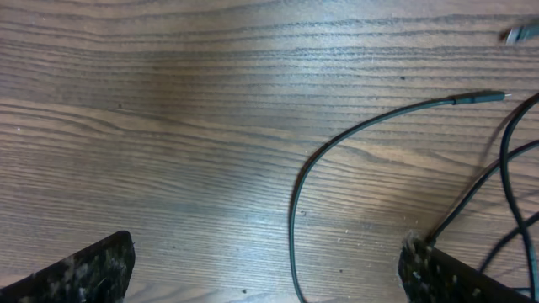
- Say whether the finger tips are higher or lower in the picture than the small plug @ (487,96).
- lower
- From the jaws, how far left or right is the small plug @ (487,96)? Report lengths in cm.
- right: 16.7 centimetres
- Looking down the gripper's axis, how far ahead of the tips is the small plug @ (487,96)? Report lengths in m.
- 0.135 metres
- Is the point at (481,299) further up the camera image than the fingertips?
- no
